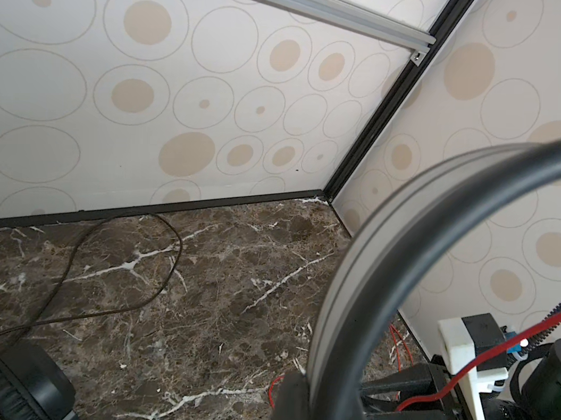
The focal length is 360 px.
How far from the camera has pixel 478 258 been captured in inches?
27.37

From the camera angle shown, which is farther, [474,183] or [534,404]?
[534,404]

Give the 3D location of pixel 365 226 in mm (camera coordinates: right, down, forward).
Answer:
(20, 4, 82)

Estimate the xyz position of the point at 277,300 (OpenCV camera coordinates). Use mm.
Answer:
(-2, 157, 683)

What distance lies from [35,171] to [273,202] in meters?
0.44

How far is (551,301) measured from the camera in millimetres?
598

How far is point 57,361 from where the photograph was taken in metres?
0.50

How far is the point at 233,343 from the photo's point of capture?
59.9 cm

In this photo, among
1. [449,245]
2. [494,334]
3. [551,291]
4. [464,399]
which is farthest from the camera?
[551,291]

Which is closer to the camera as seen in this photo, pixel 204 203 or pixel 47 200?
pixel 47 200

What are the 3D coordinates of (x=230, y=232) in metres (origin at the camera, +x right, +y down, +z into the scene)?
(-0.097, 0.040, 0.739)

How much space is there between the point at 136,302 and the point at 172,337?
0.07m

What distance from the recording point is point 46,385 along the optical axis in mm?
395

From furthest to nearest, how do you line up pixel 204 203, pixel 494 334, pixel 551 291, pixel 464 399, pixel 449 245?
pixel 204 203
pixel 551 291
pixel 464 399
pixel 494 334
pixel 449 245

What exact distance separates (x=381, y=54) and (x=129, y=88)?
47.2cm

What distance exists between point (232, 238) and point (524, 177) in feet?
2.24

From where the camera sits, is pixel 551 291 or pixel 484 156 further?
pixel 551 291

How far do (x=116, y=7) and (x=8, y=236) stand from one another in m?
0.35

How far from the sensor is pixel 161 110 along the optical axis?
1.933ft

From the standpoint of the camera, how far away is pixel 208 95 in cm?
60.1

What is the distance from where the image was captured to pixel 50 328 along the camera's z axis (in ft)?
1.69

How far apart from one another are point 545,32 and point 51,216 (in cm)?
87.8

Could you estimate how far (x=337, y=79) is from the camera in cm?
70.1
